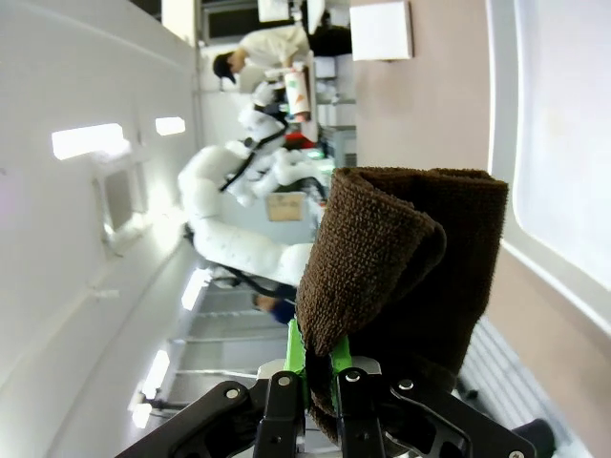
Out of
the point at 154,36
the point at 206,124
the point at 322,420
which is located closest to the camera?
the point at 322,420

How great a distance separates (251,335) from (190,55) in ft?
14.68

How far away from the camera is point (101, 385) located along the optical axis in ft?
7.36

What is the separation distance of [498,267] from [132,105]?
143.75 inches

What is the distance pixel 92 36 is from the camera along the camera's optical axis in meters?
2.17

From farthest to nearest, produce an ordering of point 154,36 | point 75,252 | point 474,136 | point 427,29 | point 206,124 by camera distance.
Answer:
point 206,124, point 154,36, point 75,252, point 427,29, point 474,136

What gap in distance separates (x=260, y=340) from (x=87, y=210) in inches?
109.36

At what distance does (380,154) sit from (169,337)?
3.87 m

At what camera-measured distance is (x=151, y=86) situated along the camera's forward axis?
11.627 ft

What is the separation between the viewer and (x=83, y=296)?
86.92 inches

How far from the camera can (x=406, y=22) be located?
1.627 ft

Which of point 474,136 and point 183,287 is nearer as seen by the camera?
point 474,136

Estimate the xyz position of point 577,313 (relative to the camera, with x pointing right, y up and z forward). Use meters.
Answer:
(0.232, -0.066, 0.226)

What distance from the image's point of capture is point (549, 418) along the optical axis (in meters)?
0.40

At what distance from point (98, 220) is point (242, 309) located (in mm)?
2809

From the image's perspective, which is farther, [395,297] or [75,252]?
[75,252]

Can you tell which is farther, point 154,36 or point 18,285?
point 154,36

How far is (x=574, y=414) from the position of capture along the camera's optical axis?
0.21m

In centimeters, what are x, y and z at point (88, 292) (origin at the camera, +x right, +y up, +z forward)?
(-165.3, -43.3, 227.6)

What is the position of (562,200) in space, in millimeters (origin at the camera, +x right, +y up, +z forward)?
(221, 30, 240)

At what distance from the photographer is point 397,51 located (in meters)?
0.53

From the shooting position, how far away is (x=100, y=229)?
2.53 metres

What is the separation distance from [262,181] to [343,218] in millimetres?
2375
